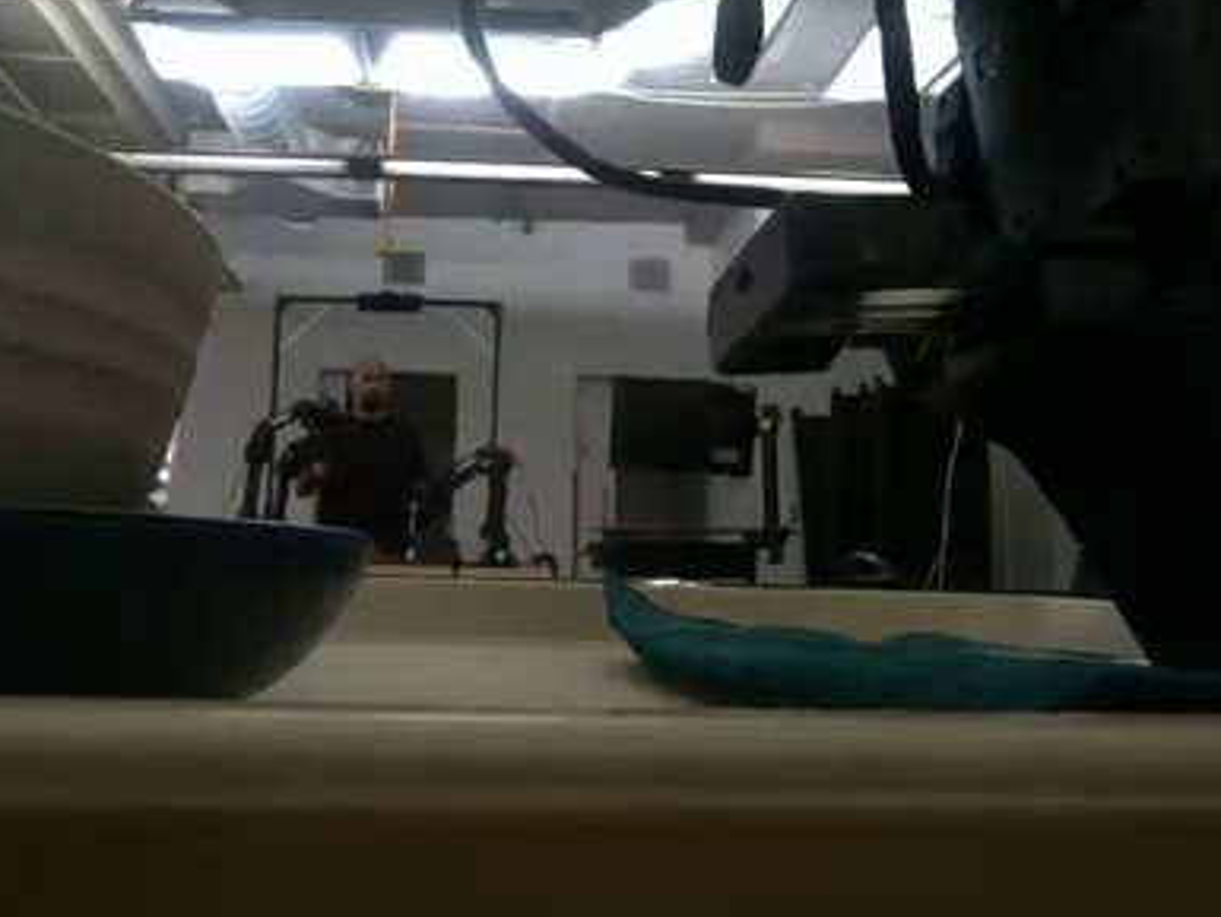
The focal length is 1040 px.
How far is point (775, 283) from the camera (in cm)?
18.5
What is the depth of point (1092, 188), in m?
0.202
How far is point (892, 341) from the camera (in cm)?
28.0
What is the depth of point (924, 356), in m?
0.278
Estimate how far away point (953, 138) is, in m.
0.248
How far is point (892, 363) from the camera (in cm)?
28.1
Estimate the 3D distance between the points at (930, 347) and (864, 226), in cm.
11.0
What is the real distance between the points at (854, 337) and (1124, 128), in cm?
6.4
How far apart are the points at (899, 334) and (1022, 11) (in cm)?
8.6
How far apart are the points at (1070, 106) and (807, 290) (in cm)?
8.0
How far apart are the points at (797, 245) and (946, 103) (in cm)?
10.3
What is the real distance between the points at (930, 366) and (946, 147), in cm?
6.0
